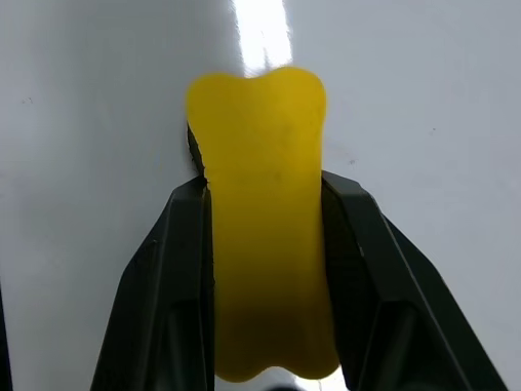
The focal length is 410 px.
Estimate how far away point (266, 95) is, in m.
0.089
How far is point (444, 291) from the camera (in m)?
0.063
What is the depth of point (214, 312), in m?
0.078
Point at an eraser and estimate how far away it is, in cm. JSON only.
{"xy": [261, 216], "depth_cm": 8.2}
